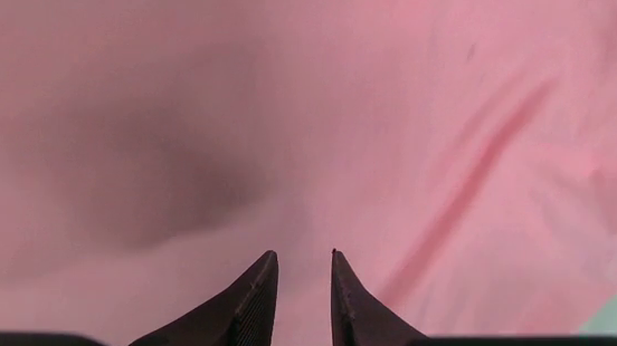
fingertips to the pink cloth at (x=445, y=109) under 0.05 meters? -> nope
